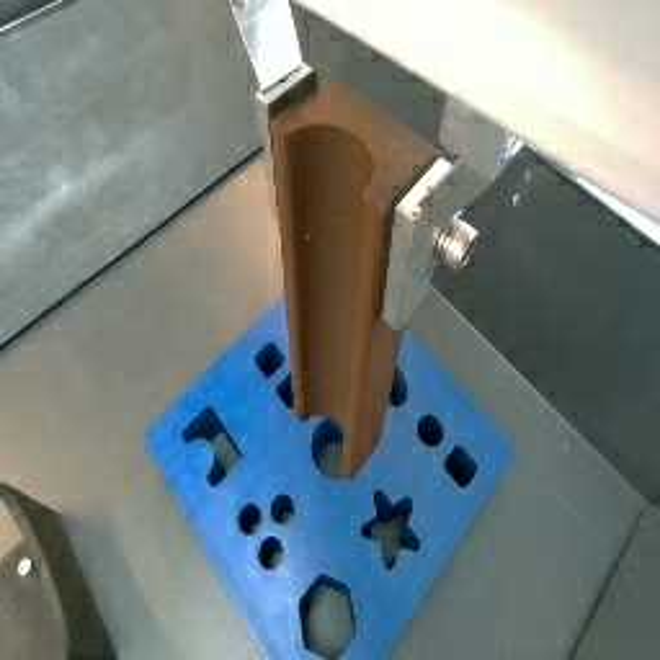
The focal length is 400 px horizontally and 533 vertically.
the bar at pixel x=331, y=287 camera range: 16.2 centimeters
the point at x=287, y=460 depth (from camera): 33.4 centimeters
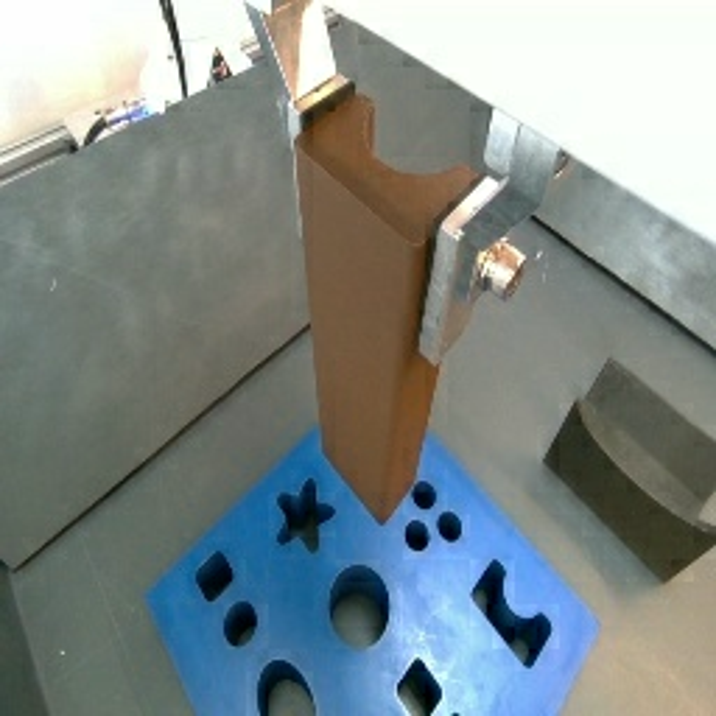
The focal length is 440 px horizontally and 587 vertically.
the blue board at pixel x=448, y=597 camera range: 30.5 centimeters
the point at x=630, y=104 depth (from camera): 6.3 centimeters
